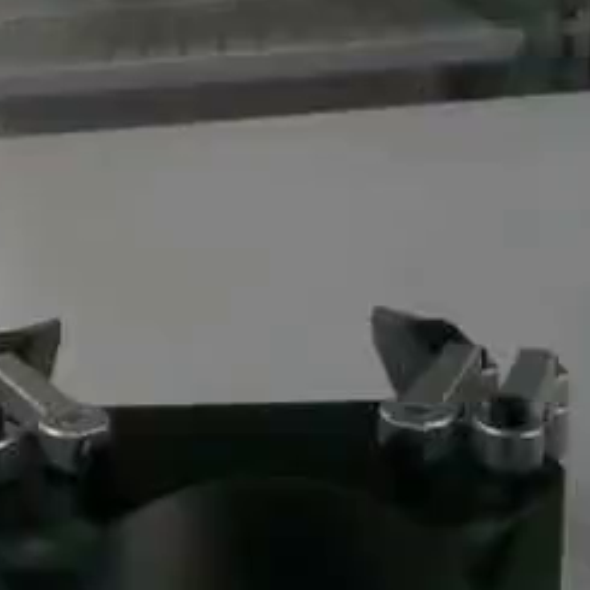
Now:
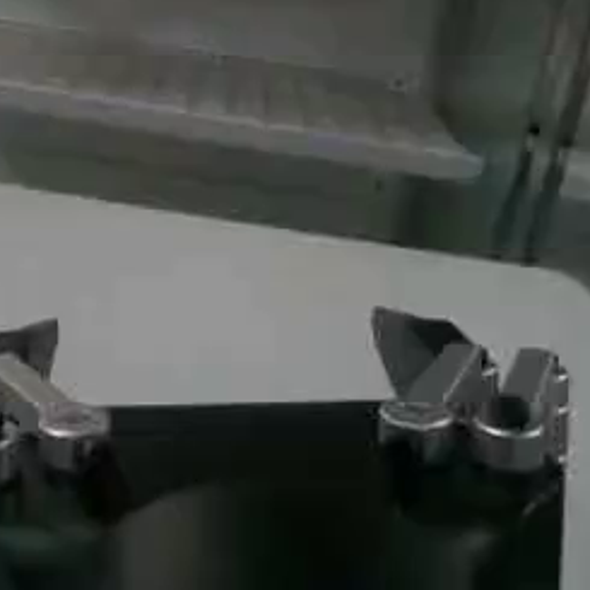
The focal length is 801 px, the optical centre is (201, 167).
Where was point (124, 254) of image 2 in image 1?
[214, 159]
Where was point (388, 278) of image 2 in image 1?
[476, 127]
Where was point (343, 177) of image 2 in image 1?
[384, 93]
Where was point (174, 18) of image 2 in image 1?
out of view
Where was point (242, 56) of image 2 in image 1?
out of view
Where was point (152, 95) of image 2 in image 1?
[184, 48]
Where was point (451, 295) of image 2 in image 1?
[543, 127]
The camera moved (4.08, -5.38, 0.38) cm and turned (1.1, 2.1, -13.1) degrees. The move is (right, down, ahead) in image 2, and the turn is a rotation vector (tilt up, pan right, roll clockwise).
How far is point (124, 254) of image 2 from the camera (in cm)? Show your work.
Same point in image 1: (214, 159)
Lens distortion: small
Without the rotation = (214, 159) rotated by (-1.1, -2.1, 13.1) degrees = (185, 174)
Shift in y = 174 - 254 = -80 px
Pixels from centre = 174 - 167 = 7 px
Depth = (focal length * move down - pixels from centre * move ahead) / shift = (801 * (-5.38) - 7 * 0.38) / (-80) = (-4309.38 - 2.66) / (-80) = -4312.04 / (-80) = 53.9 cm
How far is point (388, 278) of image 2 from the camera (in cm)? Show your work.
Same point in image 1: (476, 127)
Lens distortion: small
Without the rotation = (476, 127) rotated by (-1.1, -2.1, 13.1) degrees = (444, 202)
Shift in y = 202 - 278 = -76 px
Pixels from centre = 202 - 167 = 35 px
Depth = (focal length * move down - pixels from centre * move ahead) / shift = (801 * (-5.38) - 35 * 0.38) / (-76) = (-4309.38 - 13.3) / (-76) = -4322.68 / (-76) = 56.9 cm
